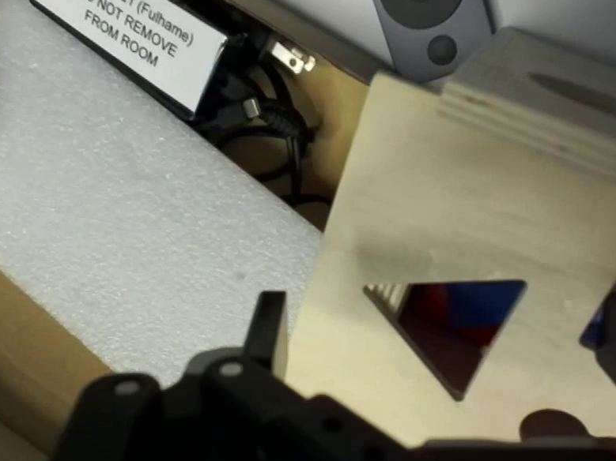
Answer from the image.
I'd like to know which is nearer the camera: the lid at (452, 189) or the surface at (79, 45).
Pretty sure it's the lid at (452, 189).

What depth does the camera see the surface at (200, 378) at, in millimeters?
It's about 118 mm away.

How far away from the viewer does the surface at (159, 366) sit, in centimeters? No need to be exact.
Maybe 28 cm.

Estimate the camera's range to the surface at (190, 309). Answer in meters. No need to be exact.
Roughly 0.28 m.

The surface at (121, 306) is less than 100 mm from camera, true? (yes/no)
no

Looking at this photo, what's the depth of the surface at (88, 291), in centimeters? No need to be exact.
Roughly 29 cm from the viewpoint.

